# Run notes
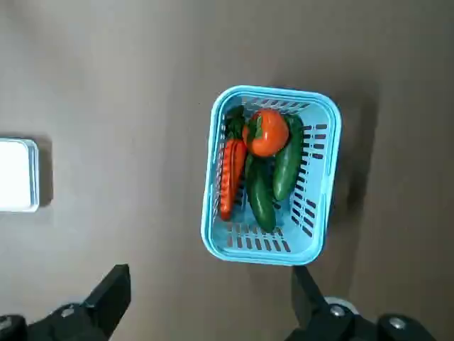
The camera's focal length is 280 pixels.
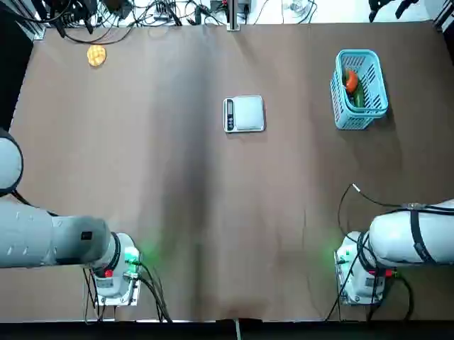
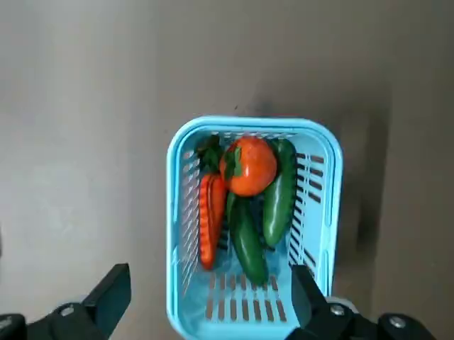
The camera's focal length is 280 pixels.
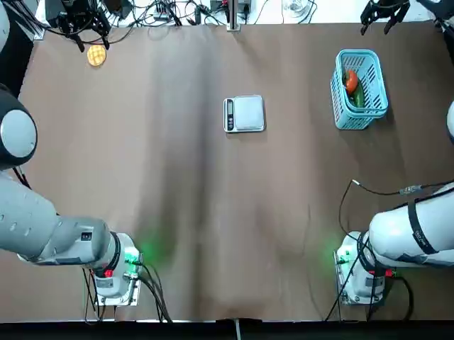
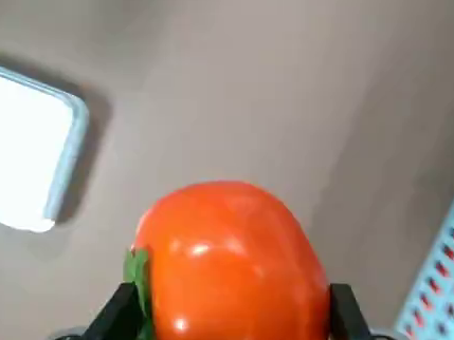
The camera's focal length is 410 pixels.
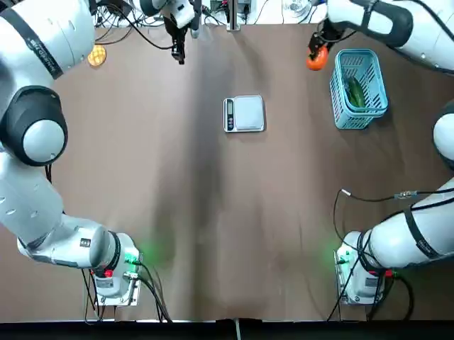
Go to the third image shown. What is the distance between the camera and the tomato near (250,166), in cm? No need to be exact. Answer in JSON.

{"answer_cm": 38}

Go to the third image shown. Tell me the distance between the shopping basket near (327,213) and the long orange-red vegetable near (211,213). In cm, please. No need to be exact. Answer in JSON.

{"answer_cm": 18}

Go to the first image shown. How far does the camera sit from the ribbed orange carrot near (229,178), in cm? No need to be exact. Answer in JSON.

{"answer_cm": 54}

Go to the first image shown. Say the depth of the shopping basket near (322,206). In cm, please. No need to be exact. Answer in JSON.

{"answer_cm": 44}

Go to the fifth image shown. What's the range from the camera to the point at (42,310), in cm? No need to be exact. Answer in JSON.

{"answer_cm": 47}

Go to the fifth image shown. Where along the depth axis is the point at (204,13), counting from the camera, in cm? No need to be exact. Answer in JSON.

{"answer_cm": 40}

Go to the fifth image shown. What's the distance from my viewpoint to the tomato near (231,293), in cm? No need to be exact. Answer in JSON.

{"answer_cm": 12}

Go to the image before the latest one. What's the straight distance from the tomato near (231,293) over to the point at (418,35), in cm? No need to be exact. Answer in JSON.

{"answer_cm": 35}

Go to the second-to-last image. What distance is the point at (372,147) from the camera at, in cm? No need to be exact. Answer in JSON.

{"answer_cm": 39}

